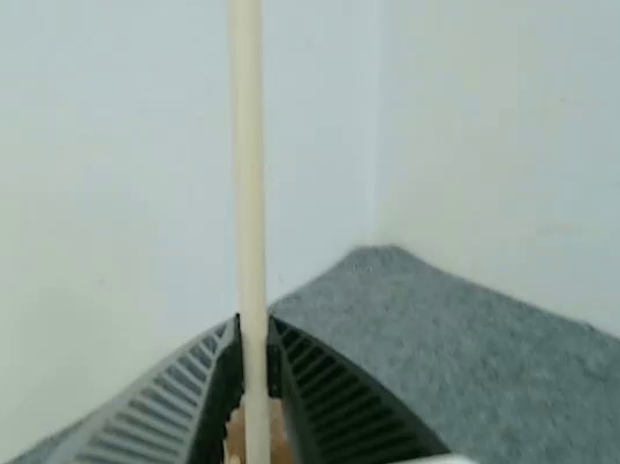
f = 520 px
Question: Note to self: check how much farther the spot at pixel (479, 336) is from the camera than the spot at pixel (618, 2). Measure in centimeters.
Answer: 8.9

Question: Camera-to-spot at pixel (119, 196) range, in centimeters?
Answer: 44.9

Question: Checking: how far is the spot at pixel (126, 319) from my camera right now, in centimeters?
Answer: 49.6

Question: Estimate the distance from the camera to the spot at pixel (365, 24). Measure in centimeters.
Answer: 61.9

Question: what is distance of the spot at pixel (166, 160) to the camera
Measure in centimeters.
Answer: 47.3

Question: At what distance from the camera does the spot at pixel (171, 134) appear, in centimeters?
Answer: 46.8

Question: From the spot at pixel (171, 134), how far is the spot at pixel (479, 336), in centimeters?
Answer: 39.6

